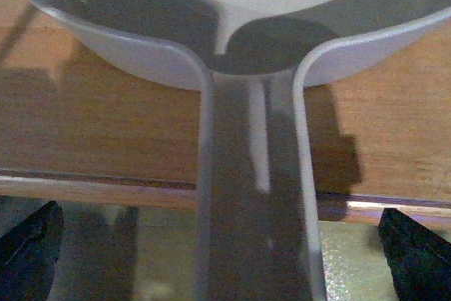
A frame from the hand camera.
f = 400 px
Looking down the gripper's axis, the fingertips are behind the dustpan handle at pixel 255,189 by 1.4 centimetres.
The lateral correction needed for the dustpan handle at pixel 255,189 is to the right.
